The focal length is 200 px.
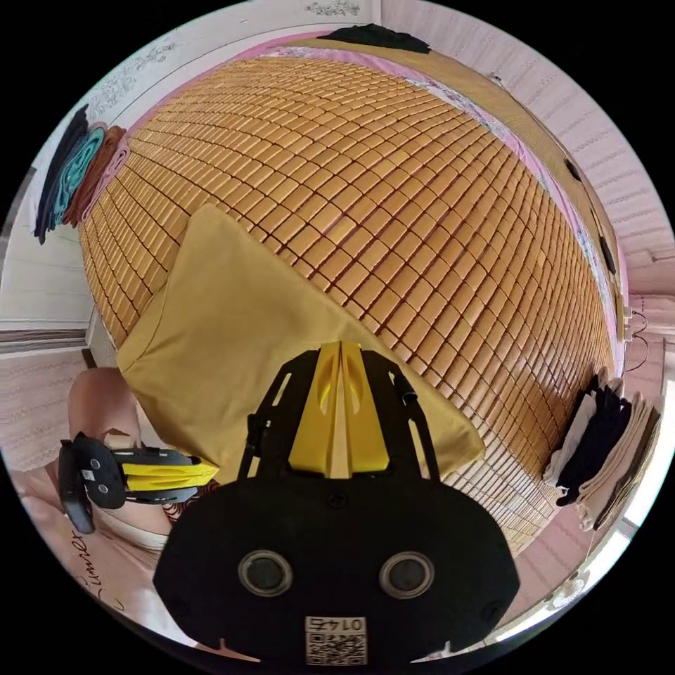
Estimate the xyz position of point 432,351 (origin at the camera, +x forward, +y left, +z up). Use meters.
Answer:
(0.222, -0.110, -0.006)

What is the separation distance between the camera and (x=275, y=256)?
0.672 feet

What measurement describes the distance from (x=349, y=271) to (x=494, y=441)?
33.0 cm

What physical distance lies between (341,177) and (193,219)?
20.8cm

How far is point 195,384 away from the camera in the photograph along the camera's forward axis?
0.685ft

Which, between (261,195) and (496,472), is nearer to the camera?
(261,195)

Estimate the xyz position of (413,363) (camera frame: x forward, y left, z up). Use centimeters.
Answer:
(22.1, -8.5, -2.0)

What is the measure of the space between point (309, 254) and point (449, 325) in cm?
18.7

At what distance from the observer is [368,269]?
0.213m

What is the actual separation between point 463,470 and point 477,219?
1.241ft

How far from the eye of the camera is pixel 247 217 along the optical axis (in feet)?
0.651

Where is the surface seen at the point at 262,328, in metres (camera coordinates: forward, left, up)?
(0.210, 0.086, 0.020)

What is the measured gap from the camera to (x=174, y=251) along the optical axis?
0.195 meters

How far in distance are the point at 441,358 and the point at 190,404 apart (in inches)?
12.83

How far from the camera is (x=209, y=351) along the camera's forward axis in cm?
20.8

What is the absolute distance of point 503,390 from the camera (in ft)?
0.753

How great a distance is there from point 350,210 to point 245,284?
0.152 meters

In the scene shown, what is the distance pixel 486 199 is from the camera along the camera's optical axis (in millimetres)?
210

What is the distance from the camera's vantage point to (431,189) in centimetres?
20.6
